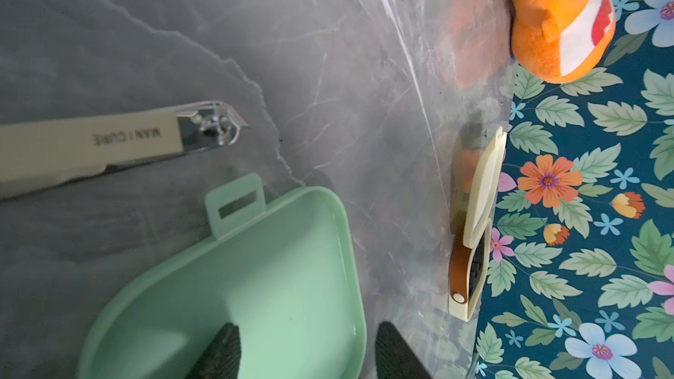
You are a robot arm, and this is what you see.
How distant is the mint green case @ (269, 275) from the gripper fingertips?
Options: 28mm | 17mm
28mm
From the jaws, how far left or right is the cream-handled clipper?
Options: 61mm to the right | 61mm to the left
61mm to the left
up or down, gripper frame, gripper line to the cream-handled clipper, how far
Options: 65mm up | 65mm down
65mm up
